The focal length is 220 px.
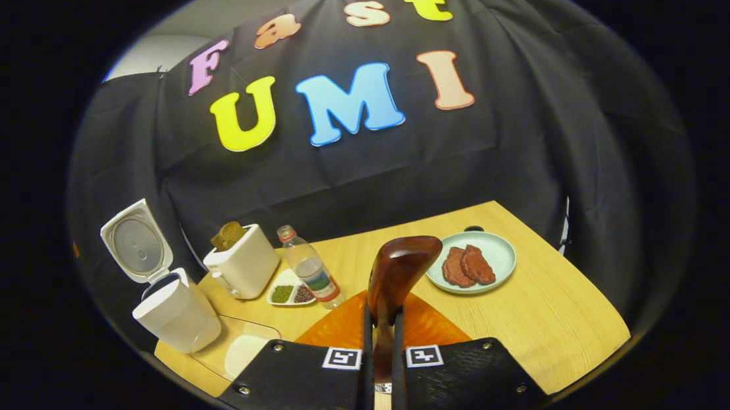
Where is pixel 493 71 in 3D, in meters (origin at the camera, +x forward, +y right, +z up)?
(0.585, 0.520, 0.634)

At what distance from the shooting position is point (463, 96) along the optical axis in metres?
0.68

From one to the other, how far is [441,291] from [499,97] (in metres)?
0.84

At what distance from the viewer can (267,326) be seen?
1.293 feet

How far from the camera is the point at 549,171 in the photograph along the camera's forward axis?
611 millimetres

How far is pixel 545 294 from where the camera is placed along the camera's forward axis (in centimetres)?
24.8

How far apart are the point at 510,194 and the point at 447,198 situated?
0.979 feet

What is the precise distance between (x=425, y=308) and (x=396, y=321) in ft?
0.07

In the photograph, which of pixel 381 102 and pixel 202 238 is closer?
pixel 381 102

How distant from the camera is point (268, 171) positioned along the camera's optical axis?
0.83m

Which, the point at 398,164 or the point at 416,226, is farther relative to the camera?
the point at 398,164

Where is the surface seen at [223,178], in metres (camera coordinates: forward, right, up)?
(0.828, -0.669, 0.133)

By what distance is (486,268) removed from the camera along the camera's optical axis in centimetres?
37.0

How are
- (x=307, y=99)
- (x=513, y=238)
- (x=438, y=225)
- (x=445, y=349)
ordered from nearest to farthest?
(x=445, y=349) < (x=513, y=238) < (x=438, y=225) < (x=307, y=99)

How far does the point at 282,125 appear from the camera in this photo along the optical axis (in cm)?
76.7

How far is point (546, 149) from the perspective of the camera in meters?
0.59

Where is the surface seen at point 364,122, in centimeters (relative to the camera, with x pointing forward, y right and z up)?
(76.7, -0.8, 36.0)

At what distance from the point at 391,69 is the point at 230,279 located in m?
0.98

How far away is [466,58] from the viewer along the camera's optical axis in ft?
1.98

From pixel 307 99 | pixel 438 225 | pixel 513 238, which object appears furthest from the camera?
pixel 307 99

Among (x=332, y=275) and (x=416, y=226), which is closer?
(x=332, y=275)

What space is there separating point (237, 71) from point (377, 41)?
2.143 feet

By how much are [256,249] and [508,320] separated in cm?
67.0
